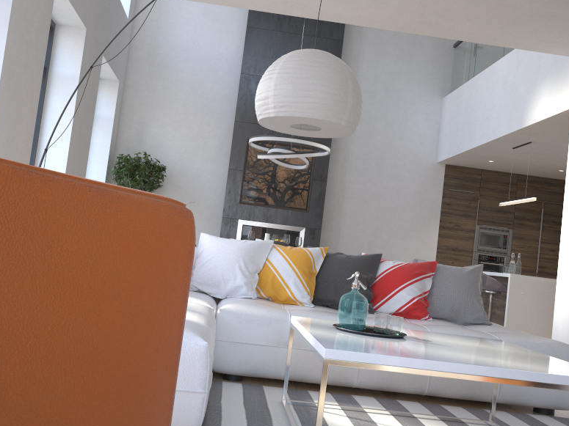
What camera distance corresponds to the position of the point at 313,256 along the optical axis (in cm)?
442

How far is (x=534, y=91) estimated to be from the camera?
7191 mm

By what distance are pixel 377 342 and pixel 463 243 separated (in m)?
8.13

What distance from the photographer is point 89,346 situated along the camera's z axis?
698mm

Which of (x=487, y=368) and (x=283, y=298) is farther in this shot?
(x=283, y=298)

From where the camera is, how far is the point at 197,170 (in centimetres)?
1001

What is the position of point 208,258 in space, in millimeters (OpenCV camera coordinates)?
(-504, 303, 4335)

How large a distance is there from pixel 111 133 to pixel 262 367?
6.65m

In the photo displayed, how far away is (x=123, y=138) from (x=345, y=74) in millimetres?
7076

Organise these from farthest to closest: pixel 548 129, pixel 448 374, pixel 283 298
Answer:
pixel 548 129 → pixel 283 298 → pixel 448 374

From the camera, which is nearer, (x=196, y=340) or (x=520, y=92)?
(x=196, y=340)

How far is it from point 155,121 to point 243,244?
20.0 feet

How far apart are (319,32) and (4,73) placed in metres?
5.97

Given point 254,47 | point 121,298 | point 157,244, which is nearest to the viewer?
point 121,298

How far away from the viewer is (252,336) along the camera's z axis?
362cm

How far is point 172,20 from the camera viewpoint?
10.1m

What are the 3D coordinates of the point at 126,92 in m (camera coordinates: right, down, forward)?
(-2.43, -1.86, 9.98)

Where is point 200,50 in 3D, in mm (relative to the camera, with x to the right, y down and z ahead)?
(-1319, -2533, 10121)

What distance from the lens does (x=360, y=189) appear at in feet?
33.6

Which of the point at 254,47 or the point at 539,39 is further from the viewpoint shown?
the point at 254,47

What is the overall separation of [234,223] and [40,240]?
907 centimetres

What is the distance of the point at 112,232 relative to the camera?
732 mm

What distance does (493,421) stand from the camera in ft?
10.9
